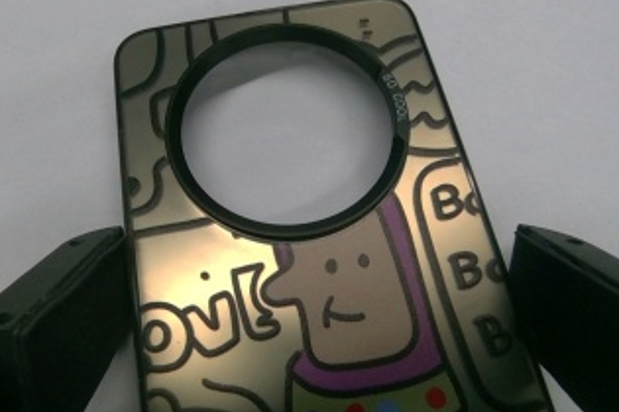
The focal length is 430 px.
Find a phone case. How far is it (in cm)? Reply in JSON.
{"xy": [329, 344], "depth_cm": 8.7}
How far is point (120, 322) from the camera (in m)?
0.08
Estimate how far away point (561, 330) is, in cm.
7.4
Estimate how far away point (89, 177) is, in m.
0.11
